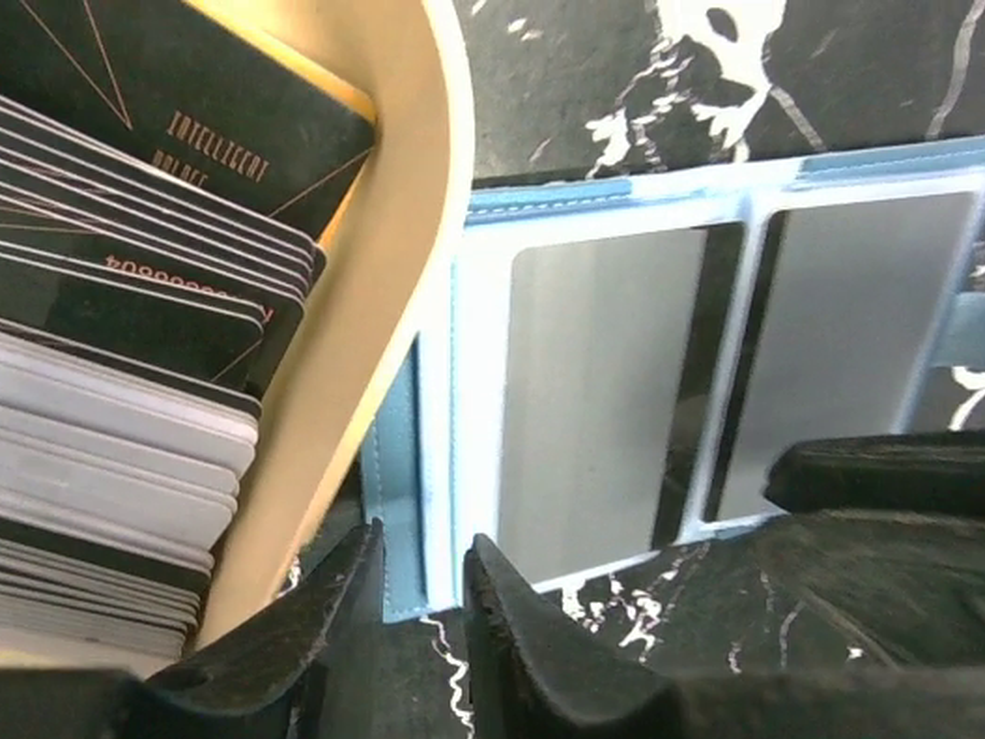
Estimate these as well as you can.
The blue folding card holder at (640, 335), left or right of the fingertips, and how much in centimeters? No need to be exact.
Right: 5 centimeters

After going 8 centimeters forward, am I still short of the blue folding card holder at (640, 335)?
No

